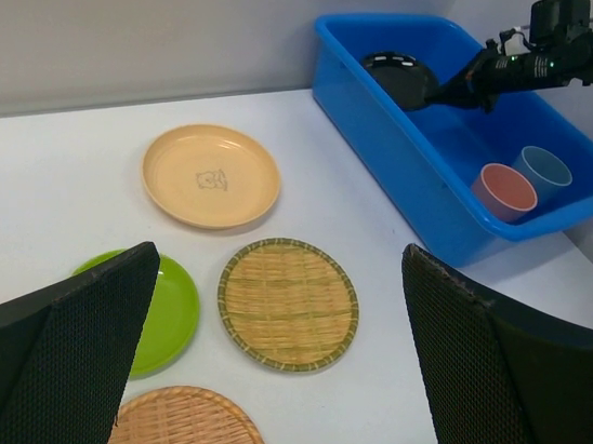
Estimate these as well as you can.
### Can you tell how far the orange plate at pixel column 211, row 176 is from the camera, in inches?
24.9in

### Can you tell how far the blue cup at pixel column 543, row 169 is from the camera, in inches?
27.1in

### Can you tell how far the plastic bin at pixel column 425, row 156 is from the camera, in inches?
23.0in

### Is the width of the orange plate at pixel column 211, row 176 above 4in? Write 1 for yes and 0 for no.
1

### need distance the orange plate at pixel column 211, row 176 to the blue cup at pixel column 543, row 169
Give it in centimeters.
53.3cm

